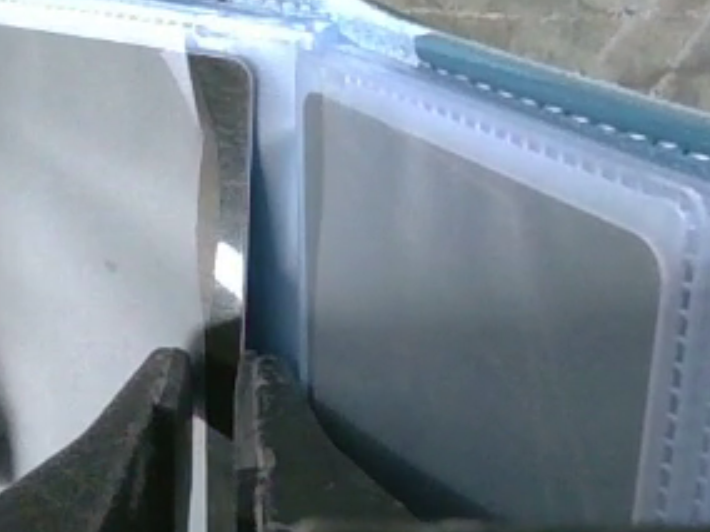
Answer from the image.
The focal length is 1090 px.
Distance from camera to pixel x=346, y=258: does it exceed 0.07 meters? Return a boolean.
true
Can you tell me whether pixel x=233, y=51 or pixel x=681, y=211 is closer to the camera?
pixel x=681, y=211
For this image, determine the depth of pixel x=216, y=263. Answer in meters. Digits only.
0.145
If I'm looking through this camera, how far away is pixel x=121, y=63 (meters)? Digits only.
0.142
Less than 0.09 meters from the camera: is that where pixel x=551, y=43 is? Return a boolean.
false
